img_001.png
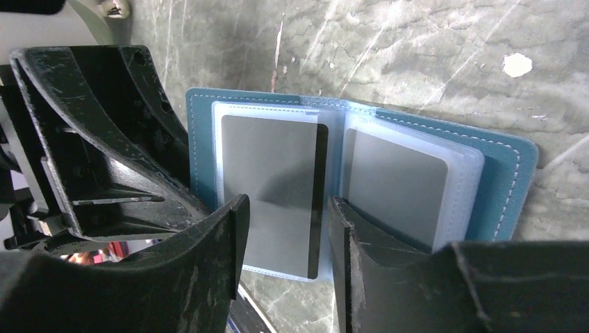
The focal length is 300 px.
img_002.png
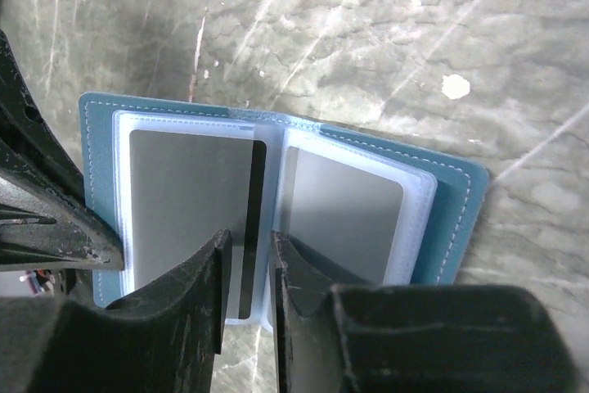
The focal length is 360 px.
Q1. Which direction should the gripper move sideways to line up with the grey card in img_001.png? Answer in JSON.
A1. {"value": "right"}

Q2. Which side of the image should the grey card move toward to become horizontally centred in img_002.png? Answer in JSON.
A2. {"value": "right"}

